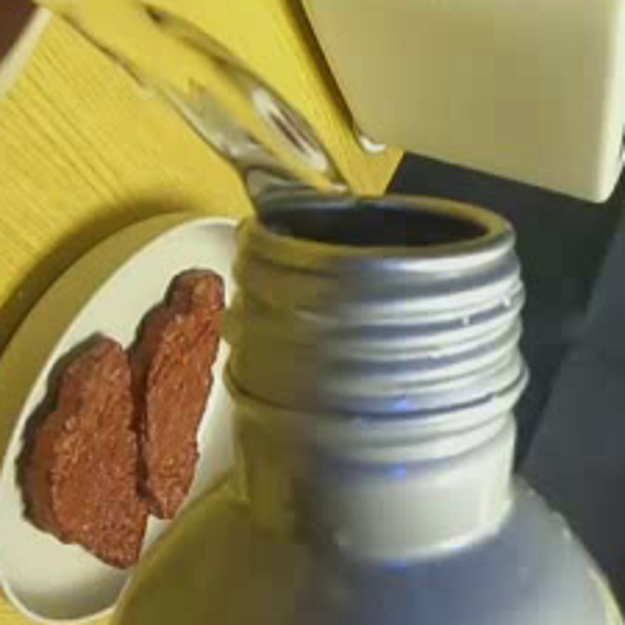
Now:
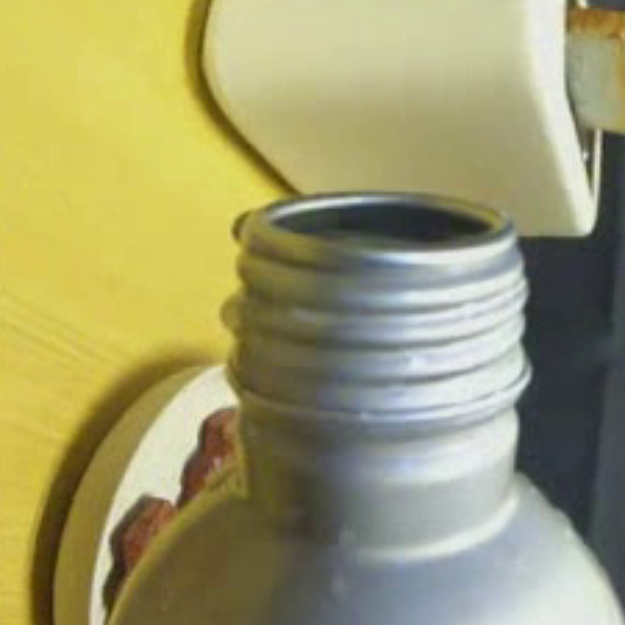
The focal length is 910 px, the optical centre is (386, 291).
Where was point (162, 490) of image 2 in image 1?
[116, 332]
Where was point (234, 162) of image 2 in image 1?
[285, 26]
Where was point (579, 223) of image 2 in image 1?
[597, 189]
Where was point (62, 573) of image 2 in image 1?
out of view
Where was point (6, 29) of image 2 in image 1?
out of view
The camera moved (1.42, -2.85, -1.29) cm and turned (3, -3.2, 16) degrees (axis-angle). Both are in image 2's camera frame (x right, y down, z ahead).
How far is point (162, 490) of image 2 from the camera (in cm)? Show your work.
Same point in image 1: (116, 332)
Lens distortion: too large to triangulate
Depth ≈ 34.6 cm
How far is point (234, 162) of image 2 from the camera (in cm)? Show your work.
Same point in image 1: (285, 26)
Lens distortion: too large to triangulate
Depth ≈ 43.1 cm
